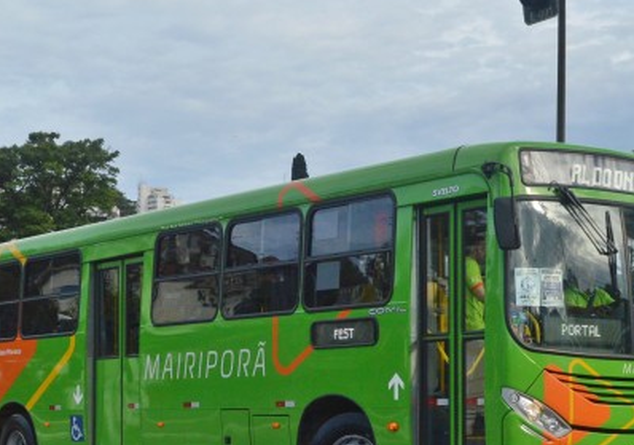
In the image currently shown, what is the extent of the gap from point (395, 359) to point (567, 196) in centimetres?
215

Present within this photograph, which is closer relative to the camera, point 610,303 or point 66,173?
point 610,303

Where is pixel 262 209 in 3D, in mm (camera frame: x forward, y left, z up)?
(14940, 573, 133)

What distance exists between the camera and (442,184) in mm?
12983

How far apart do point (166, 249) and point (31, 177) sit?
174 ft

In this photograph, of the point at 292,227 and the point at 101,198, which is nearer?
the point at 292,227

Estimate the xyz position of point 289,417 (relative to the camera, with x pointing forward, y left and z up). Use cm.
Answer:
(1431, 28, -195)

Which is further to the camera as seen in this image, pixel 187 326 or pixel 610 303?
pixel 187 326

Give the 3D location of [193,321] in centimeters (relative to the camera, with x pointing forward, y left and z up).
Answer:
(1583, 137, -109)

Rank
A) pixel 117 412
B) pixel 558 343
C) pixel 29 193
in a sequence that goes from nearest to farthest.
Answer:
pixel 558 343 → pixel 117 412 → pixel 29 193

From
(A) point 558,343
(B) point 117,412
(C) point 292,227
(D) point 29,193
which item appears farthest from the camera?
(D) point 29,193

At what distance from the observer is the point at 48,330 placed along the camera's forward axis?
1865 cm

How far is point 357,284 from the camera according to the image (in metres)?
13.6

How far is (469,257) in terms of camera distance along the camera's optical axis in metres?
12.7

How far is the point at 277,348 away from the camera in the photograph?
14478 mm

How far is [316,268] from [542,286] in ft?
8.80

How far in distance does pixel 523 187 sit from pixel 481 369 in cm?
163

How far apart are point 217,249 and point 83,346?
317cm

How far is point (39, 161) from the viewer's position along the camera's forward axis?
2675 inches

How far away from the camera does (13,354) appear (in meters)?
19.3

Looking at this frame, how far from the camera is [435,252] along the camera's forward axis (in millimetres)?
12996

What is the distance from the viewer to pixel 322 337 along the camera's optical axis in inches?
548

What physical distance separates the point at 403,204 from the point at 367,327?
121 cm
